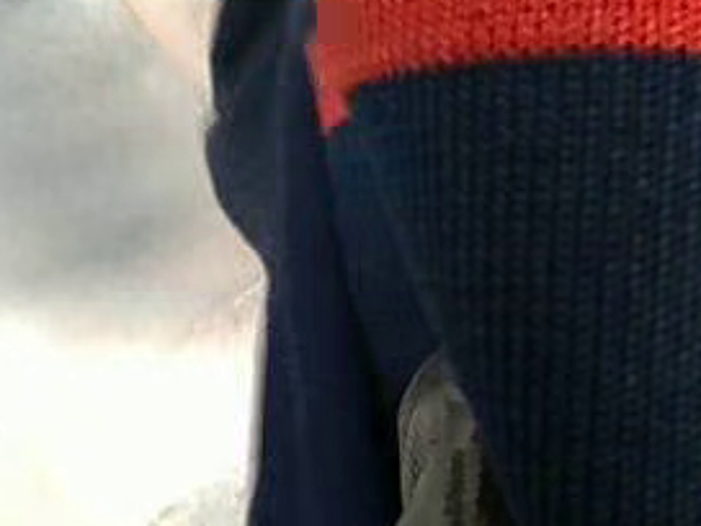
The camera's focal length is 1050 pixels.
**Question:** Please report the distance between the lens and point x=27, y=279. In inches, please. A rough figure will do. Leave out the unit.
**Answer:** 29

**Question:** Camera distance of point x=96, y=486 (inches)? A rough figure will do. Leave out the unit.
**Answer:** 29

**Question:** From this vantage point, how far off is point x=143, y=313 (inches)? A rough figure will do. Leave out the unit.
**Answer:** 30

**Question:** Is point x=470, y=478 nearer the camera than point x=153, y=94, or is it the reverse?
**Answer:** point x=470, y=478

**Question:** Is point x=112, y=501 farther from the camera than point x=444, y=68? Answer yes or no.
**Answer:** yes

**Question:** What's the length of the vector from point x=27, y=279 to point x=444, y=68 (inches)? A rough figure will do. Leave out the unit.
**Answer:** 28

